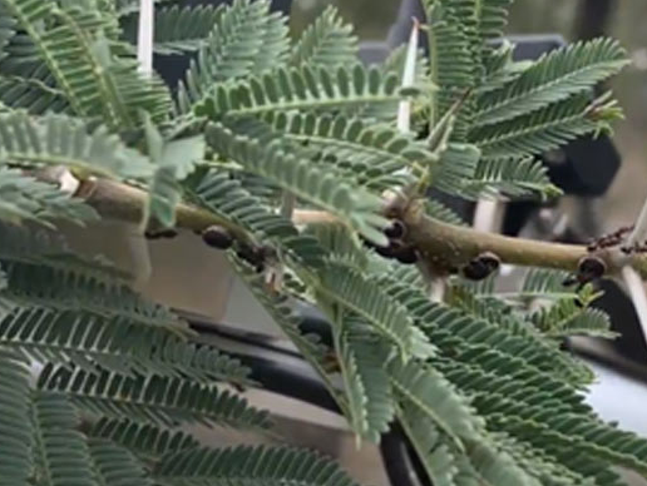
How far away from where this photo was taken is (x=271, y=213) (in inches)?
11.2

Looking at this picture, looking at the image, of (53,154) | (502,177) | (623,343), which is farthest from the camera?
(623,343)

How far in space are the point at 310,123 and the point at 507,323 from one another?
93 millimetres

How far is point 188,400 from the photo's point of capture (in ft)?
1.12

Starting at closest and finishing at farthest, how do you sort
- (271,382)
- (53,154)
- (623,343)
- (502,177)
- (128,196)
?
(53,154) < (128,196) < (502,177) < (271,382) < (623,343)

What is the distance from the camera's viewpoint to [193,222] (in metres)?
0.29

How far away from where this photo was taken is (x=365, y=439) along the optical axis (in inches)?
10.5

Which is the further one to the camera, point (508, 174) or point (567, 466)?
point (508, 174)

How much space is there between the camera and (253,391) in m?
0.43

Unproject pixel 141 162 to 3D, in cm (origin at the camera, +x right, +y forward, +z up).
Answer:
(-3, 23, 1)

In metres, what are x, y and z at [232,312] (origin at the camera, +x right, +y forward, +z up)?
(-0.03, 0.45, -0.02)

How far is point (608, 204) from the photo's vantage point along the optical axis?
6.45 feet

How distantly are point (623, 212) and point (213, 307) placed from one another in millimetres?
1614

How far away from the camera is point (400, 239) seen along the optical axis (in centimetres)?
31

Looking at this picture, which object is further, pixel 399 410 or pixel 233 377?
pixel 233 377

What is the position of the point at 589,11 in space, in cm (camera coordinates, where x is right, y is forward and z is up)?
(35, 175, 31)

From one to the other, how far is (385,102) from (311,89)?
15mm

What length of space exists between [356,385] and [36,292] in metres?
0.08

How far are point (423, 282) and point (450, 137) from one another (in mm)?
37

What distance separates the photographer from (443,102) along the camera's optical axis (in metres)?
0.32

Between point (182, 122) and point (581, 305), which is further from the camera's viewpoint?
point (581, 305)

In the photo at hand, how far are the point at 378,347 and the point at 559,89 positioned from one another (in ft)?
0.32

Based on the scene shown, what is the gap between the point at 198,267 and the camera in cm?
44
